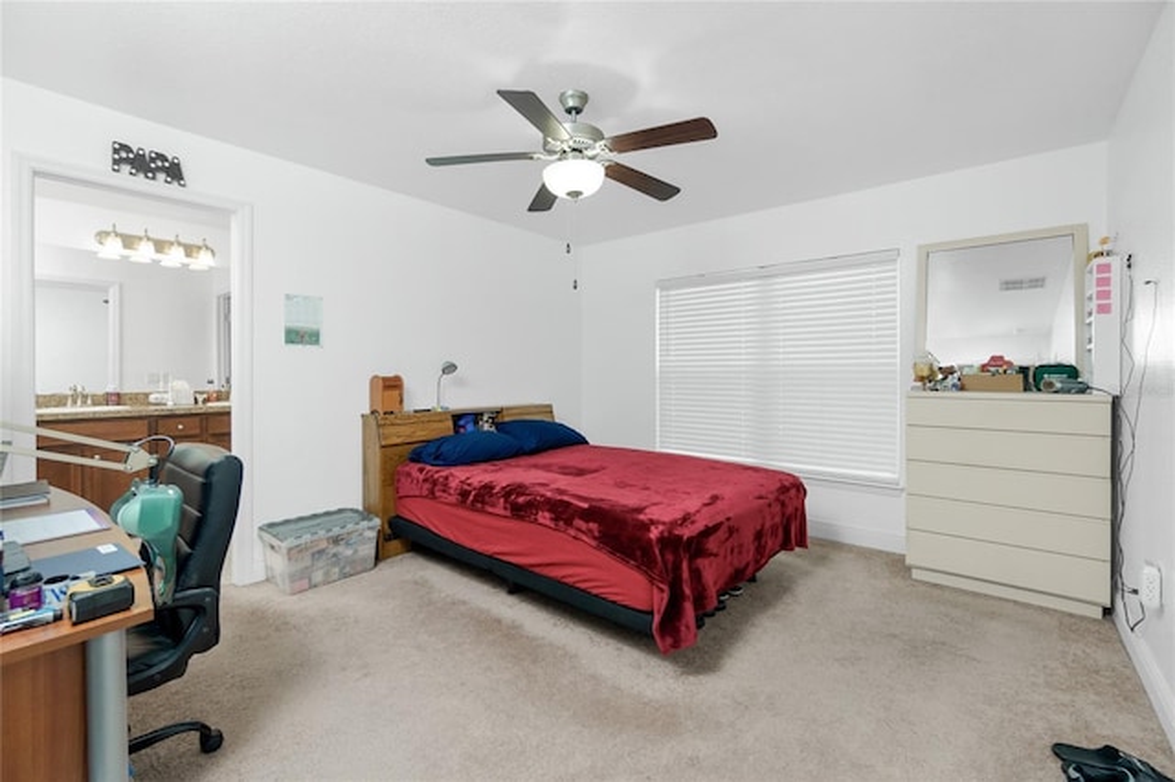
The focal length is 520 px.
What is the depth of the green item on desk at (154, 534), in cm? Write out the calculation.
Edge pixels: (165, 483), (156, 605)
Actual size ≈ 26.1 cm
Size in the image = √((165 − 156)² + (605 − 483)²) = 122 px
Distance = focal length × actual size / size in the image = 520 × 26.1 / 122 = 111.2 cm
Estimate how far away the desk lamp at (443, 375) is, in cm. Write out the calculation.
Edge pixels: (451, 361), (434, 409)
Actual size ≈ 38.7 cm
Size in the image = √((451 − 434)² + (409 − 361)²) = 51 px
Distance = focal length × actual size / size in the image = 520 × 38.7 / 51 = 394.6 cm
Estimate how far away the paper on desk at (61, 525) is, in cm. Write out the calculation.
Edge pixels: (5, 538), (107, 520)
Actual size ≈ 30.1 cm
Size in the image = √((107 − 5)² + (538 − 520)²) = 104 px
Distance = focal length × actual size / size in the image = 520 × 30.1 / 104 = 150.5 cm
